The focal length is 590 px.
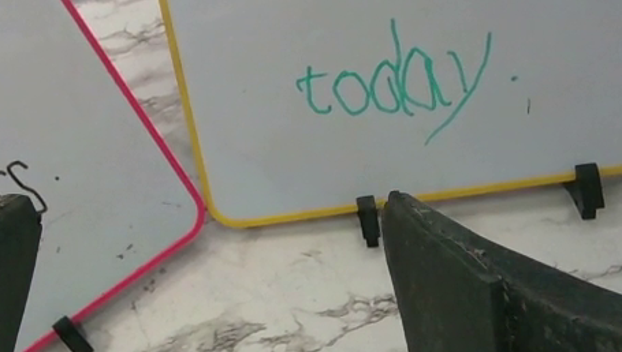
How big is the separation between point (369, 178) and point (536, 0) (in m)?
0.166

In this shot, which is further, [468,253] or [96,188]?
[96,188]

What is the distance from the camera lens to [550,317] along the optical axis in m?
0.081

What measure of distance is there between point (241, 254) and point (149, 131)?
0.123 metres

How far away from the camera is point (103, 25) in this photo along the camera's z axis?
27.70 inches

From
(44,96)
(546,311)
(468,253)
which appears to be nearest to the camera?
(546,311)

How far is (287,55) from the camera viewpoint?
17.28 inches

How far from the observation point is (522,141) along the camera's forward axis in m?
0.437

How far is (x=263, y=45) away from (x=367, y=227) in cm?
15.4

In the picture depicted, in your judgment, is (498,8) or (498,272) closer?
(498,272)

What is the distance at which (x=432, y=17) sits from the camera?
0.423 metres

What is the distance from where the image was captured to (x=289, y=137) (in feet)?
1.487

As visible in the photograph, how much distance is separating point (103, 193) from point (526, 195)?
31.9 centimetres

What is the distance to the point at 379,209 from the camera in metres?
0.457

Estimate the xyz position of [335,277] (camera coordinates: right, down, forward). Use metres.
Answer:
(0.016, 0.075, 0.458)

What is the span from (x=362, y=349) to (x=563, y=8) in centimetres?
26.7

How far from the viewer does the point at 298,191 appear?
0.462 meters

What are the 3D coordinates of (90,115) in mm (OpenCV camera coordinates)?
(-166, -45, 429)

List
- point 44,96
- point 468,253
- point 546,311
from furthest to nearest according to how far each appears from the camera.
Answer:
point 44,96
point 468,253
point 546,311

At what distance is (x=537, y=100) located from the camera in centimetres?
42.9

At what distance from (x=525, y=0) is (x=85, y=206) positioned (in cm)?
34.5

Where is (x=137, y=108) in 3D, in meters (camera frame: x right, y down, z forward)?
(-0.134, -0.052, 0.443)
